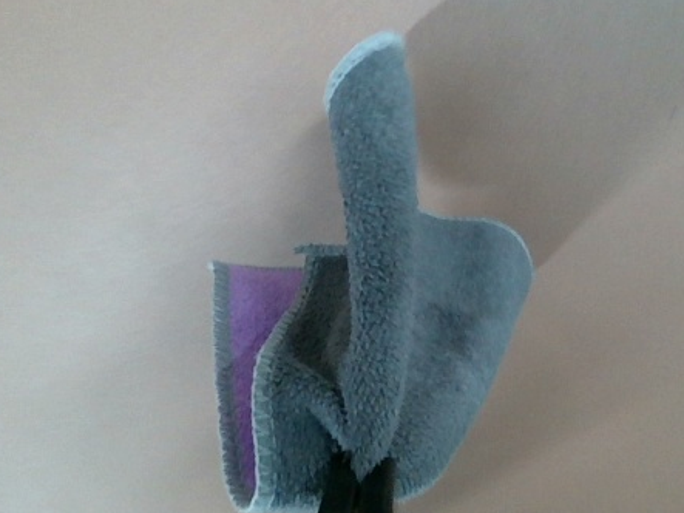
distance between the brown tabletop at pixel [93, 81] and the towel at pixel [383, 359] ... 0.266 meters
nearest pick (pixel [518, 305], pixel [510, 139]) ... pixel [518, 305]
the towel at pixel [383, 359] depth from viewpoint ... 0.150 meters
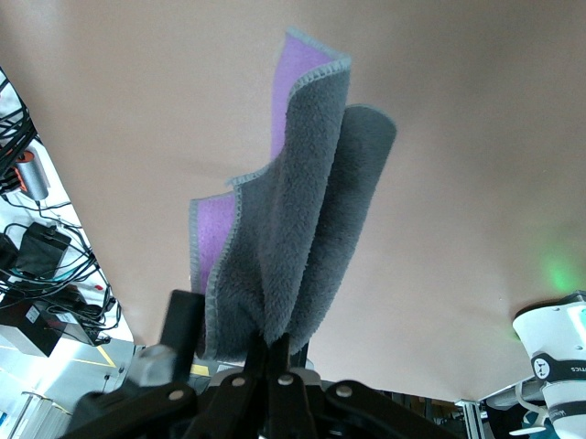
distance between pixel [88, 189] and the folded cloth at pixel [302, 210] ... 0.597 meters
nearest pick (pixel [54, 86], the folded cloth at pixel [302, 210]) ... the folded cloth at pixel [302, 210]
pixel [310, 263] depth from viewpoint ... 0.166 meters
